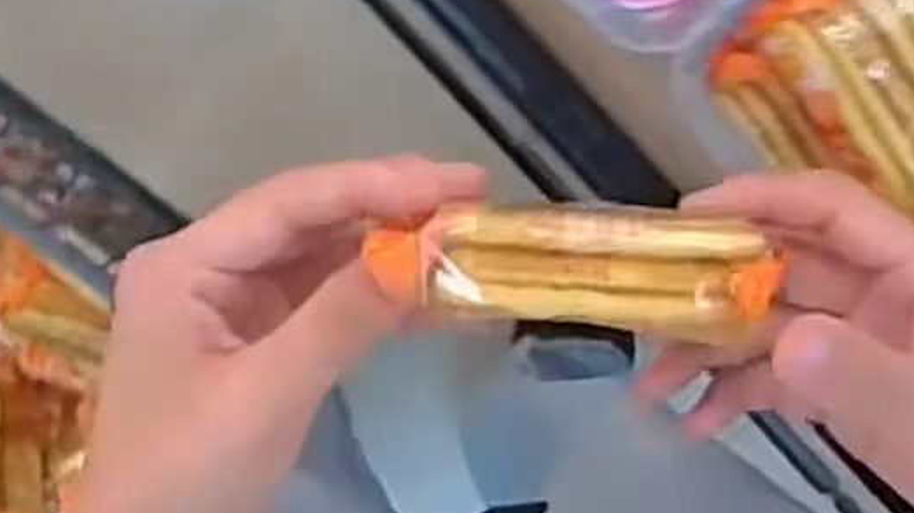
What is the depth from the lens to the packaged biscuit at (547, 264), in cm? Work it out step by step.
Edges: (364, 237), (781, 286)
Physical span across the view ≈ 9.8 cm
Apparent span = √((781 − 364)² + (286 − 237)²) = 420 px
Focal length ≈ 1360 px
Depth = focal length × physical span ÷ apparent span = 1360 × 9.8 ÷ 420 = 31.7 cm
